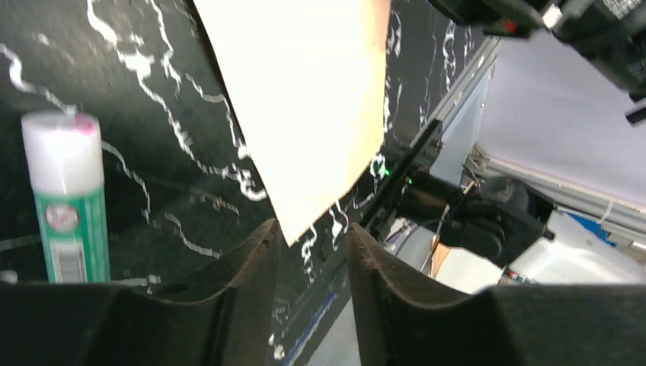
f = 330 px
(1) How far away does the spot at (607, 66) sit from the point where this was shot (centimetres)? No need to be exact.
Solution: 22
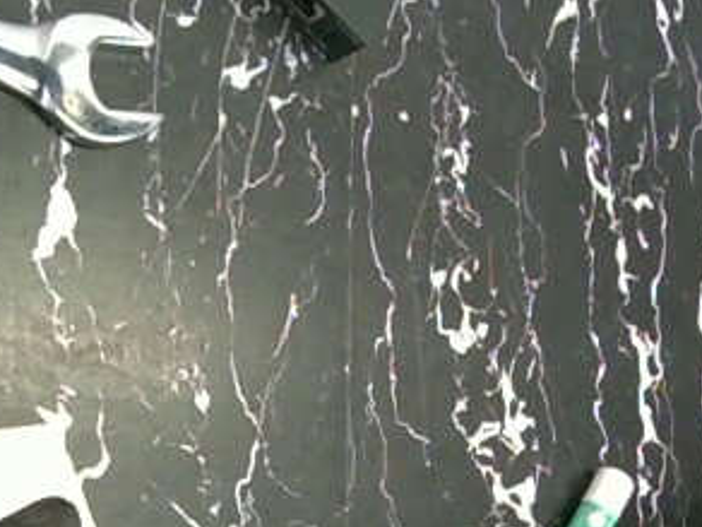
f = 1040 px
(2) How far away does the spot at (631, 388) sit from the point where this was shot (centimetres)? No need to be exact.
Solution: 54
